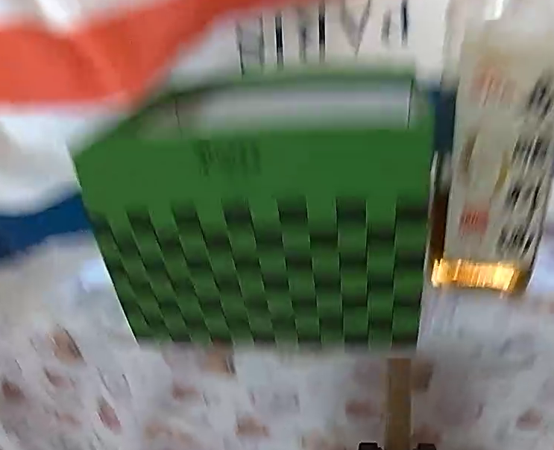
(1) For the spot at (336, 392) and the spot at (459, 80), whose distance to the camera is larger?
A. the spot at (459, 80)
B. the spot at (336, 392)
Solution: B.
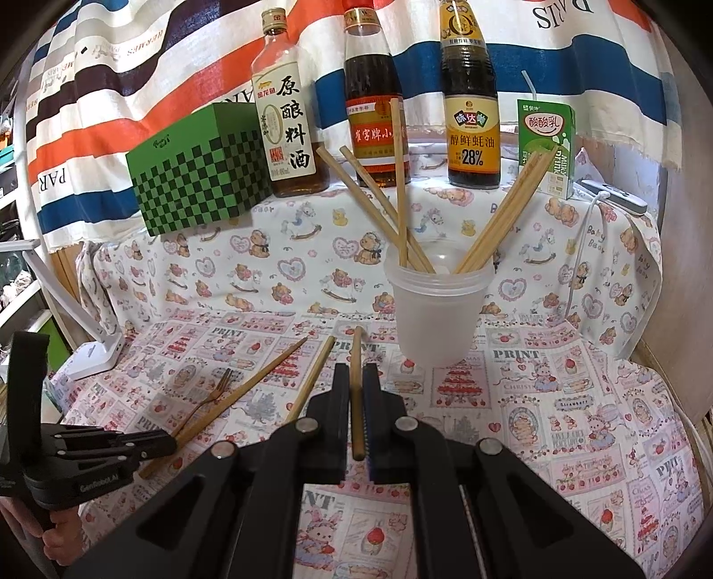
(2) For the spot at (181, 295) and the spot at (455, 409), whose distance to the camera is larger?
A. the spot at (455, 409)
B. the spot at (181, 295)
Solution: B.
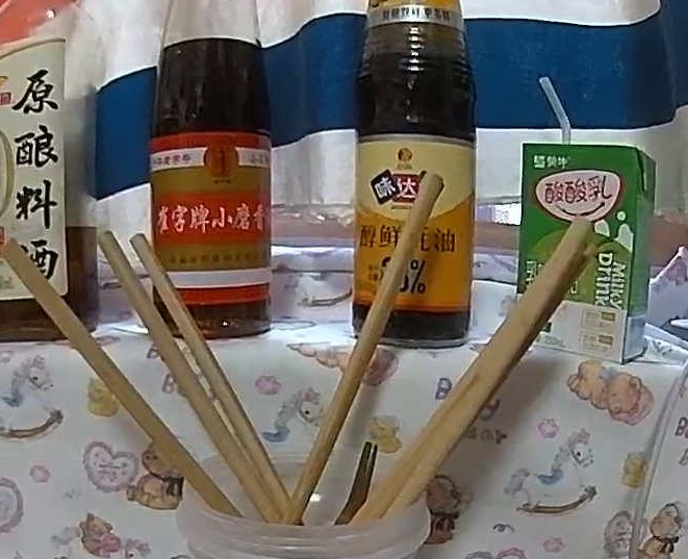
(3) For the spot at (430, 469) and the spot at (327, 480), whose distance to the camera is larger?
A. the spot at (430, 469)
B. the spot at (327, 480)
Solution: B.
